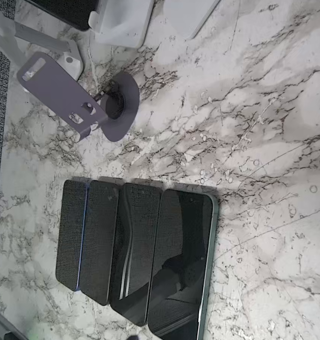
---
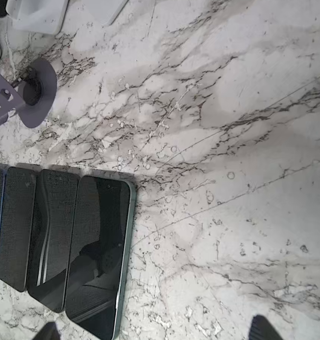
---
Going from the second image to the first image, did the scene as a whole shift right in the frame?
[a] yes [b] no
a
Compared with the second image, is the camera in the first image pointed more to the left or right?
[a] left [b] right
a
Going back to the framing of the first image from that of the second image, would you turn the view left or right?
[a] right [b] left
b
